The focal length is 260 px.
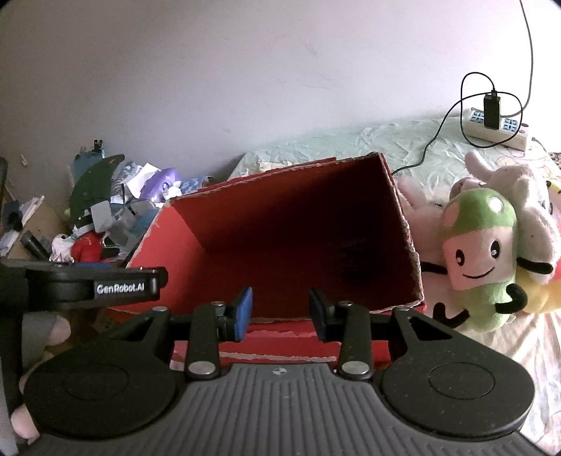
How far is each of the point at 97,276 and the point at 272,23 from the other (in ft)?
2.05

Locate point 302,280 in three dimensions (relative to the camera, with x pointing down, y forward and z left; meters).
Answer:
(0.068, 0.329, -0.027)

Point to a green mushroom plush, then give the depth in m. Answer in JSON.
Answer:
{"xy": [480, 253], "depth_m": 0.160}

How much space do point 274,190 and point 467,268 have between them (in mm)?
230

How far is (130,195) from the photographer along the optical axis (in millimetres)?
640

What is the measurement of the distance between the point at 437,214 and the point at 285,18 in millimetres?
541

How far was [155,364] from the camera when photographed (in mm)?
53

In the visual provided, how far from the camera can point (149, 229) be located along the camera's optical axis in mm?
306

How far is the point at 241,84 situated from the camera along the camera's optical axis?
603 millimetres

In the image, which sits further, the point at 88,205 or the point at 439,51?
the point at 88,205

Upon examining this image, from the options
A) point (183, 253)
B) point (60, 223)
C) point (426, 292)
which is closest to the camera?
point (426, 292)

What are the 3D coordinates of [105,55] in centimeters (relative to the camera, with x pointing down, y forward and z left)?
(-55.9, 56.7, 57.4)

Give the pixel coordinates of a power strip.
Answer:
(506, 133)

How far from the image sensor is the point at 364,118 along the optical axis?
23.58 inches

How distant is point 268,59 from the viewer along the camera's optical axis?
545 mm

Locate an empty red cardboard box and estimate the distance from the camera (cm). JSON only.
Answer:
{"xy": [280, 232], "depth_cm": 36.3}

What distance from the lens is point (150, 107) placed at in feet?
2.25

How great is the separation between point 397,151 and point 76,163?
119.5cm

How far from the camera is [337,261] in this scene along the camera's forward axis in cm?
33.2

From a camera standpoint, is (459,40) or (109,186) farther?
(109,186)
